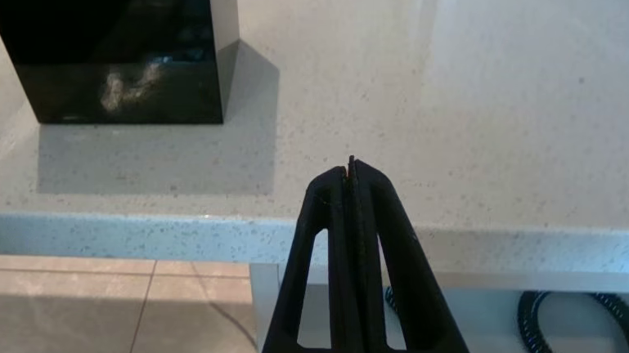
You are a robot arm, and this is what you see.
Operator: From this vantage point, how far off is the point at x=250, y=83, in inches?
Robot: 15.7
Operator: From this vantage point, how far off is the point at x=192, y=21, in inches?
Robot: 12.1
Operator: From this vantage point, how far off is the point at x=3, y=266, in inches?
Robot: 54.8
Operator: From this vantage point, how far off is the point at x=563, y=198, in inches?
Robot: 12.4
